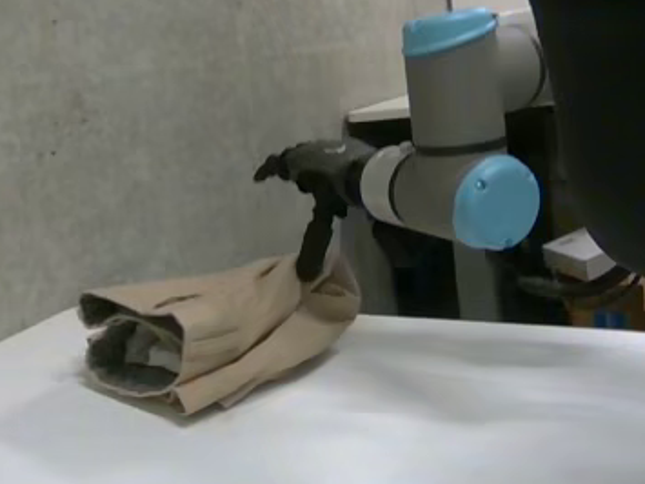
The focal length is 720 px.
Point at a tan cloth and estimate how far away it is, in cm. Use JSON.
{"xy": [193, 342], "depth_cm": 56.4}
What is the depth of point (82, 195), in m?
1.001
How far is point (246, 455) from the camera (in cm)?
51.9
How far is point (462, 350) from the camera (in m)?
0.646
